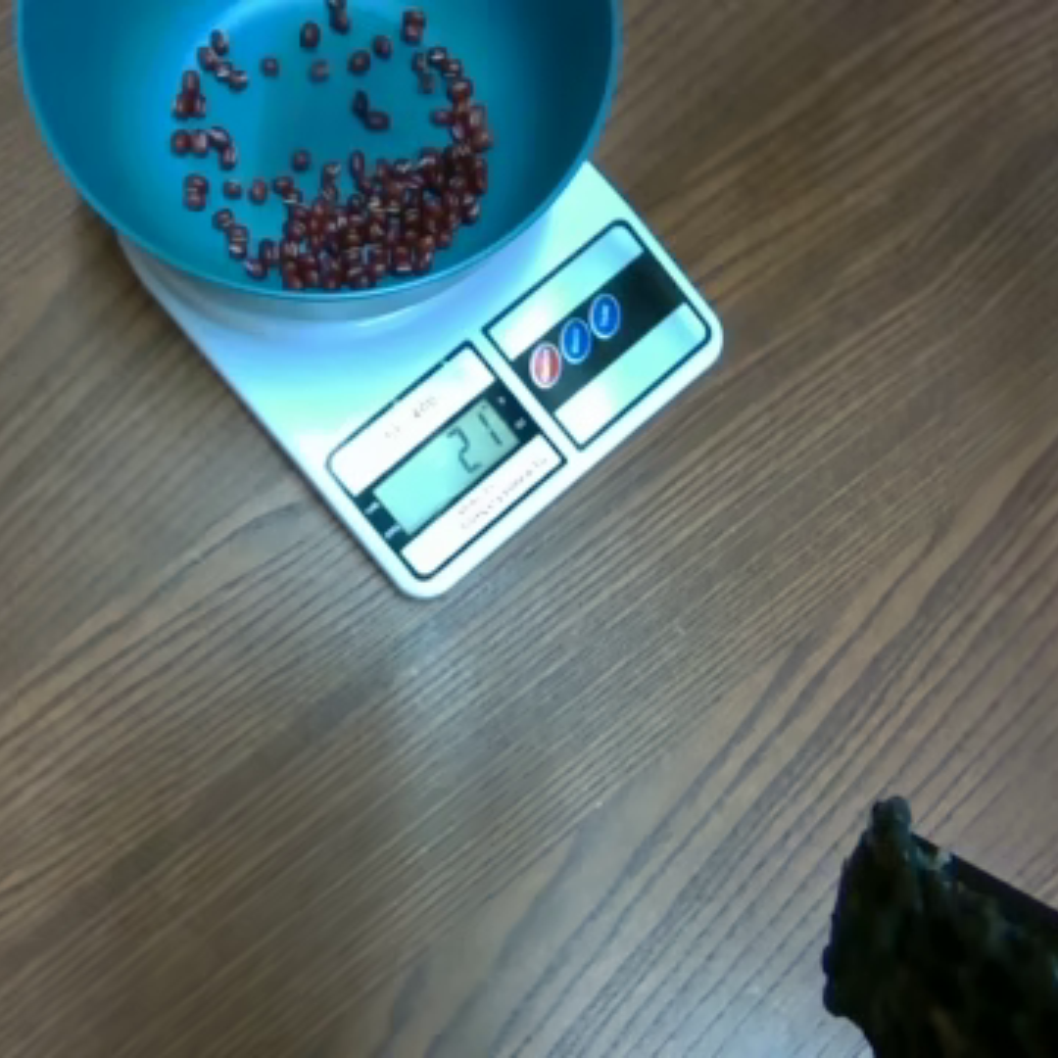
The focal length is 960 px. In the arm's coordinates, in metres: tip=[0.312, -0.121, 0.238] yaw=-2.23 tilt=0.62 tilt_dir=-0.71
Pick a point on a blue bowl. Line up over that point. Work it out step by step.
Blue bowl: pixel (110, 54)
Going straight down, the gripper lands at: (368, 738)
Error right in the image ≈ -0.085 m
Error up in the image ≈ 0.211 m
Image right, in the arm's axes = (cos(yaw), sin(yaw)) = (cos(-2.23), sin(-2.23)) = (-0.612, -0.790)
Image up, in the arm's axes = (-sin(yaw), cos(yaw)) = (0.790, -0.612)
Move = error right × image right + error up × image up = -0.085 × (-0.612, -0.790) + 0.211 × (0.790, -0.612) = (0.219, -0.062) m
Goal = tip + move = (0.312, -0.121) + (0.219, -0.062) = (0.531, -0.183) m
Length of the move = √(0.219² + (-0.062)²) = 0.228 m
Lined up to begin with (within 0.02 m)? 0.228 ≥ 0.02, so no
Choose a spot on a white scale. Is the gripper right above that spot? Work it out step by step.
White scale: pixel (448, 401)
Going straight down, the gripper lands at: (368, 738)
Error right in the image ≈ 0.026 m
Error up in the image ≈ 0.116 m
Image right, in the arm's axes = (cos(yaw), sin(yaw)) = (cos(-2.23), sin(-2.23)) = (-0.612, -0.790)
Image up, in the arm's axes = (-sin(yaw), cos(yaw)) = (0.790, -0.612)
Move = error right × image right + error up × image up = 0.026 × (-0.612, -0.790) + 0.116 × (0.790, -0.612) = (0.076, -0.092) m
Goal = tip + move = (0.312, -0.121) + (0.076, -0.092) = (0.388, -0.213) m
Length of the move = √(0.076² + (-0.092)²) = 0.119 m
Lined up (within 0.02 m)? 0.119 ≥ 0.02, so no
